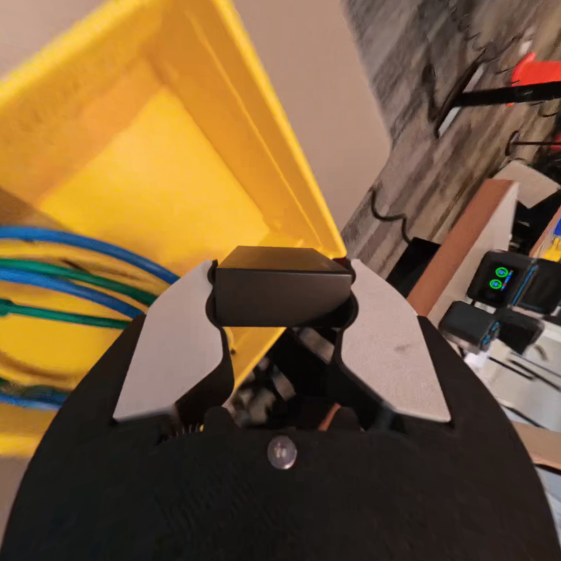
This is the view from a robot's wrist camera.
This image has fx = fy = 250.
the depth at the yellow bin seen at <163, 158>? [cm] 20.8cm
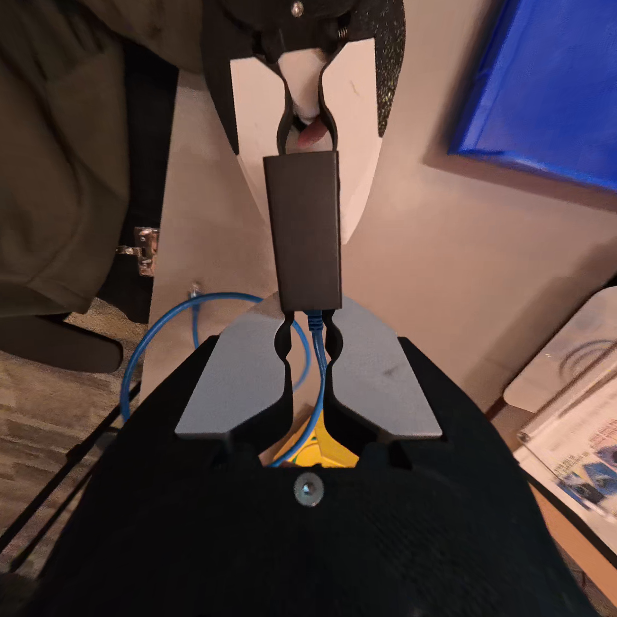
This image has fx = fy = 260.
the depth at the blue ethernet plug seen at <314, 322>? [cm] 13.2cm
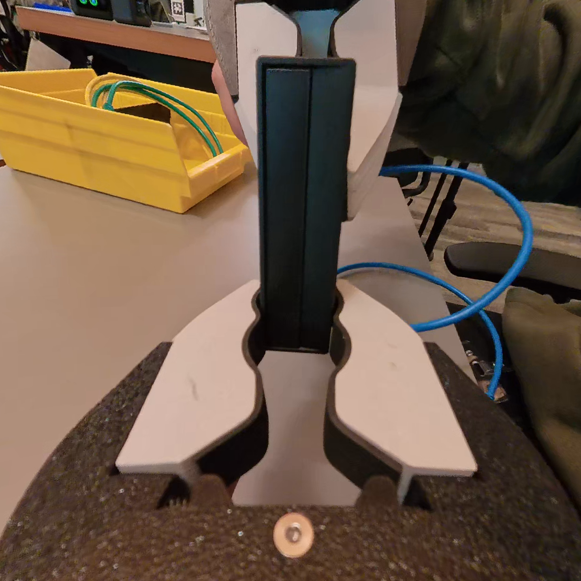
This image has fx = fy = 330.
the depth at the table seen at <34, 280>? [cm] 28.7cm
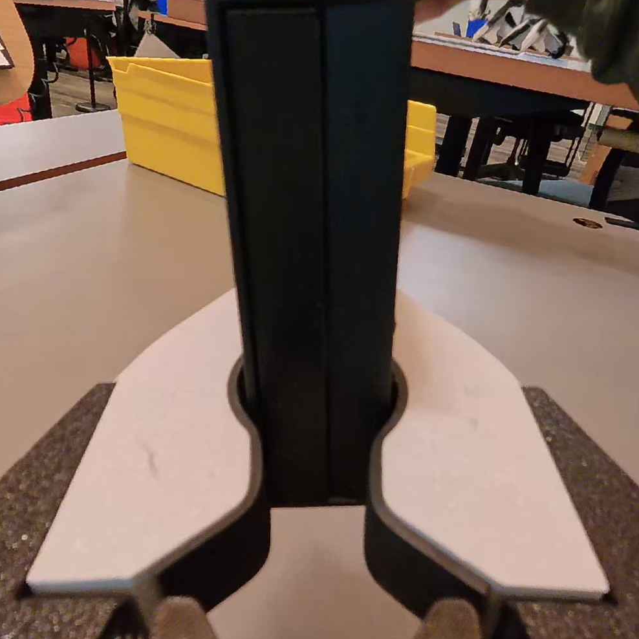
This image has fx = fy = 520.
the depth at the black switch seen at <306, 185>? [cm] 6.9cm
